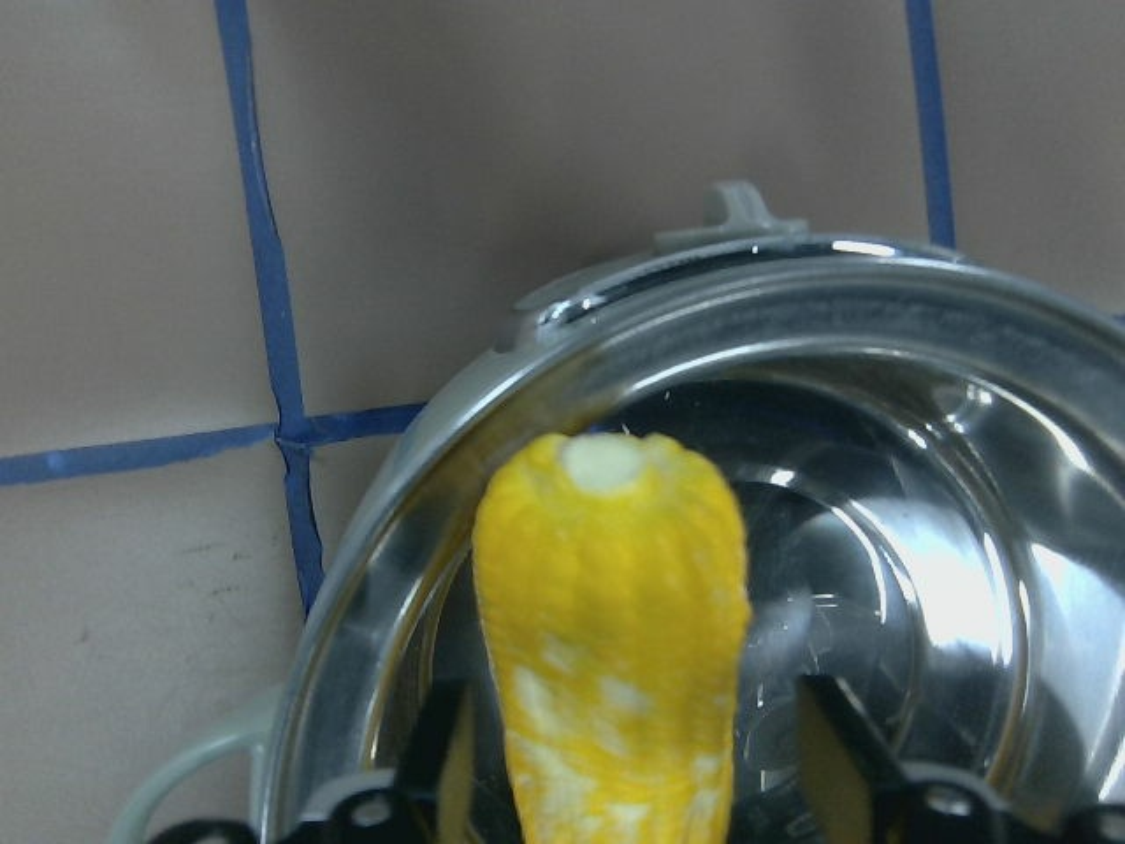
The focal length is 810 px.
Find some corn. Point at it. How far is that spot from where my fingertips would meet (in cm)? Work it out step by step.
Where the fingertips would meet: pixel (630, 717), depth ≈ 16.0 cm
Corn: pixel (607, 535), depth ≈ 14.8 cm
Forward = object depth − fingertip depth = 14.8 − 16.0 = -1.2 cm
Right of the fingertips ≈ -0.5 cm
Down from the fingertips ≈ -3.7 cm
Total distance = √(forward² + right² + down²) = √((-1.2)² + (-0.5)² + (-3.7)²) = 3.9 cm
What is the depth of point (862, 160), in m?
0.295
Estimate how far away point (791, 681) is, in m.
0.273
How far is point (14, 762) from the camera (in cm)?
28.1
